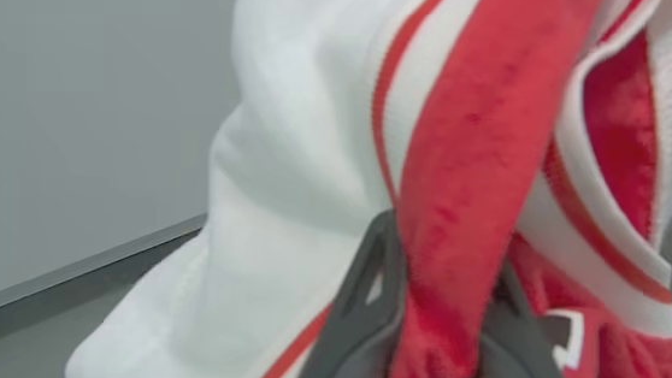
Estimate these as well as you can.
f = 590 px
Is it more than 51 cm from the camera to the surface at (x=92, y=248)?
yes
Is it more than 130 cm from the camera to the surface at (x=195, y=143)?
no
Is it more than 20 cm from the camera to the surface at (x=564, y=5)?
no
